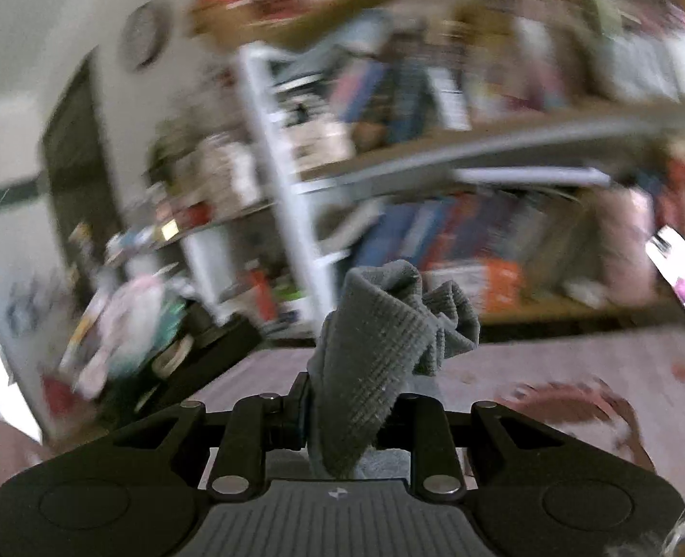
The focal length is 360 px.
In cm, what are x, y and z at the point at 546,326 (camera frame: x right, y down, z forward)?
(34.0, 7.7, 52.5)

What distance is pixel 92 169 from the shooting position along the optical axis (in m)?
1.495

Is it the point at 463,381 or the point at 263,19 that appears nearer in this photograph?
the point at 463,381

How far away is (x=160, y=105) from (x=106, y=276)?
692mm

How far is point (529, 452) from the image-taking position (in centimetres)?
6.0

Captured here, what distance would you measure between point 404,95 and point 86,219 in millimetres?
1929

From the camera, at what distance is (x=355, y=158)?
0.569 meters

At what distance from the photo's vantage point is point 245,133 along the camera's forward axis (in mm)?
712

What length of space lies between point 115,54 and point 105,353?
4.611 feet

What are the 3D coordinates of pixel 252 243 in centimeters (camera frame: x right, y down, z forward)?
(-28.4, -11.1, 110.6)

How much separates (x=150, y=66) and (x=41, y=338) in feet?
6.404

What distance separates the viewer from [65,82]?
1435mm

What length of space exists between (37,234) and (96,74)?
1.323 m

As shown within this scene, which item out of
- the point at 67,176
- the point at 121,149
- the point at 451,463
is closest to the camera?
the point at 451,463

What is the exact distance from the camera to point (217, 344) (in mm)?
720

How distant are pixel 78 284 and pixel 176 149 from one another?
61.20 inches

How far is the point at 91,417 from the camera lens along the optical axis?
1973 millimetres

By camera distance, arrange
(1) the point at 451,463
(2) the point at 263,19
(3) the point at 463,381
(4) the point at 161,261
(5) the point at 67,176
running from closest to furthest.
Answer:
(1) the point at 451,463
(3) the point at 463,381
(2) the point at 263,19
(4) the point at 161,261
(5) the point at 67,176

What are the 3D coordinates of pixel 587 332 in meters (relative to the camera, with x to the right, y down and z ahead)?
(0.399, 0.083, 0.481)

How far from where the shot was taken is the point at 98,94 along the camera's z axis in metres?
1.295

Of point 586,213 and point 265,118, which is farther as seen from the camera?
point 265,118

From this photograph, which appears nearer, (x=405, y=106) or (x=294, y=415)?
(x=294, y=415)

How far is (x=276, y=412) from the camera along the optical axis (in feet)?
0.292
